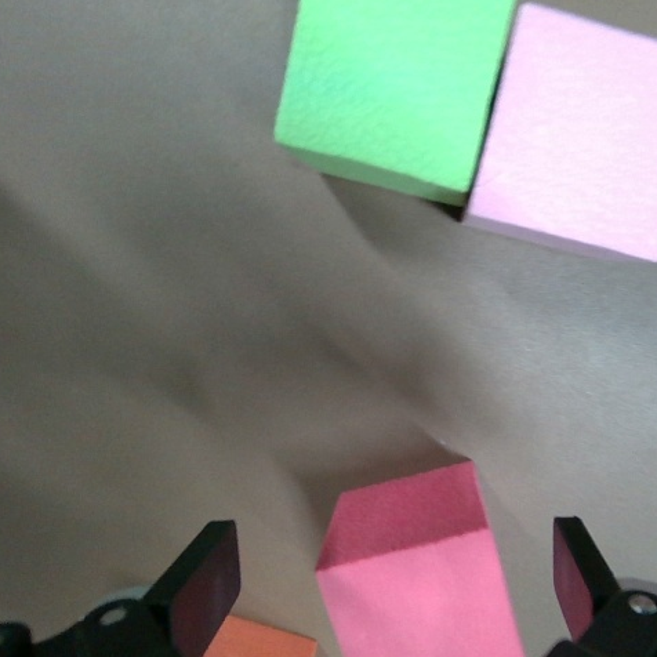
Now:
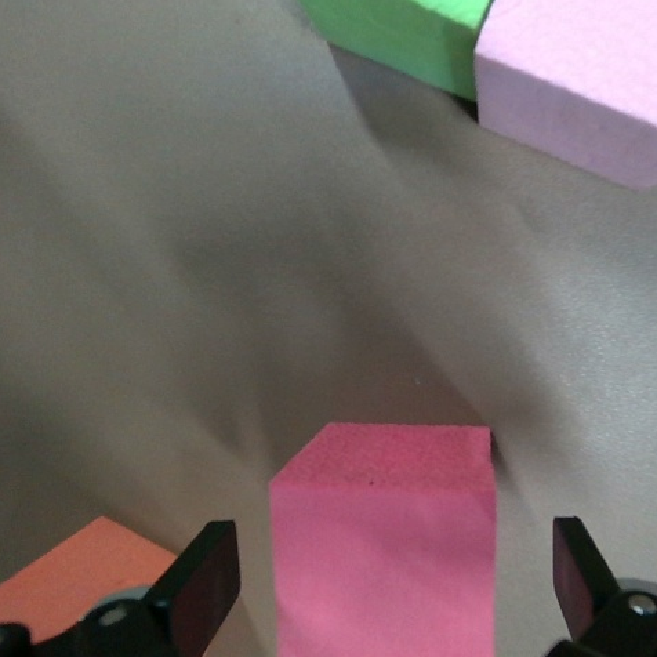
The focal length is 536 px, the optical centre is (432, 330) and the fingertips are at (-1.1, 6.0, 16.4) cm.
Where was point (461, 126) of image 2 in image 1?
[445, 225]
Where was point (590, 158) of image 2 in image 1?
[559, 246]
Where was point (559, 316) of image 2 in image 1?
[549, 368]
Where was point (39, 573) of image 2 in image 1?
out of view
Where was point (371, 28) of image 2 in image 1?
[365, 175]
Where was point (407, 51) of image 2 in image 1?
[398, 186]
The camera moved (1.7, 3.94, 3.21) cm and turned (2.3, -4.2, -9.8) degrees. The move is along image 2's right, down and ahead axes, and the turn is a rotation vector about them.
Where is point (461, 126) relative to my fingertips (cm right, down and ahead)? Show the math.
Same point in image 1: (445, 225)
Lens distortion: small
Without the rotation = (445, 225) rotated by (-2.3, 4.2, 9.8) degrees = (500, 254)
Shift in y = 254 − 126 = 128 px
Pixels from centre = 254 − 330 = -76 px
Depth = (focal length × move down − pixels from centre × move ahead) ÷ shift = (536 × 3.94 − (-76) × 3.21) ÷ 128 = (2111.84 − (-243.96)) ÷ 128 = 2355.8 ÷ 128 = 18.4 cm
Right of the camera = (x − centre x) × depth ÷ focal length = (461 − 432) × 18.4 ÷ 536 = 1.0 cm
Down from the camera = (y − centre y) × depth ÷ focal length = (126 − 330) × 18.4 ÷ 536 = -7.0 cm
From the fingertips = (right, down, depth) − fingertips = (1.0, -7.0, 18.4) − (-1.1, 6.0, 16.4) = (2.1, -13.0, 2.0) cm
Would closing now pinch that exact spot? no
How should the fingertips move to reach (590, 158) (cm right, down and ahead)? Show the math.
Same point in image 1: (559, 246)
Lens distortion: small
Without the rotation = (559, 246) rotated by (-2.3, 4.2, 9.8) degrees = (611, 293)
Shift in y = 293 − 158 = 135 px
Pixels from centre = 293 − 330 = -37 px
Depth = (focal length × move down − pixels from centre × move ahead) ÷ shift = (536 × 3.94 − (-37) × 3.21) ÷ 135 = (2111.84 − (-118.77)) ÷ 135 = 2230.61 ÷ 135 = 16.5 cm
Right of the camera = (x − centre x) × depth ÷ focal length = (590 − 432) × 16.5 ÷ 536 = 4.9 cm
Down from the camera = (y − centre y) × depth ÷ focal length = (158 − 330) × 16.5 ÷ 536 = -5.3 cm
From the fingertips = (right, down, depth) − fingertips = (4.9, -5.3, 16.5) − (-1.1, 6.0, 16.4) = (6.0, -11.3, 0.1) cm
Would closing now pinch that exact spot? no
